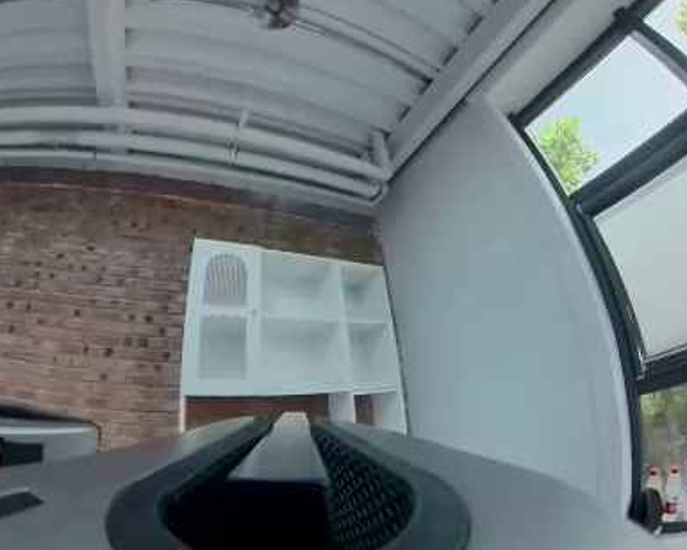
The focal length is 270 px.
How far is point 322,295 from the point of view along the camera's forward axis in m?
1.455

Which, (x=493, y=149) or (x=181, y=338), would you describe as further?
(x=493, y=149)

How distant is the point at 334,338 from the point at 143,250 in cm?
111.1

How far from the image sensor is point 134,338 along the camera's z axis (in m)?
1.009

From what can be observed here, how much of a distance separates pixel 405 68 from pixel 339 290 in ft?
4.602

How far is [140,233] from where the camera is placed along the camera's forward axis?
1.212 metres

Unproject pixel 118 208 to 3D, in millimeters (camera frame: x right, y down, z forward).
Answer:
(-1267, -408, 1200)

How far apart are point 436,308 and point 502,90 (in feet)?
4.201

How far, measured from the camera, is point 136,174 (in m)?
1.336

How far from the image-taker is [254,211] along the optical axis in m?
1.642

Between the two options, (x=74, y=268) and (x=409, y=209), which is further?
(x=409, y=209)

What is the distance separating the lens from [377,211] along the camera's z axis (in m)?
2.137

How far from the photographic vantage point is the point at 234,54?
1175 millimetres

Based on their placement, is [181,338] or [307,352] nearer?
[181,338]

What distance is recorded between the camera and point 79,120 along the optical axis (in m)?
0.882

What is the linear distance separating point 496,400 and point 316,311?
3.273 ft

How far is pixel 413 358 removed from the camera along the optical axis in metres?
1.601

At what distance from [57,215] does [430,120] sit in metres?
2.280

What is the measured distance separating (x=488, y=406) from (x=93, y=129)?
253.3cm

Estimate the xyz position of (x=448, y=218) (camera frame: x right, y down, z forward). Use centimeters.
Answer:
(60.5, -32.1, 152.3)

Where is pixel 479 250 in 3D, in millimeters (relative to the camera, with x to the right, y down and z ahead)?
(687, -124, 1330)
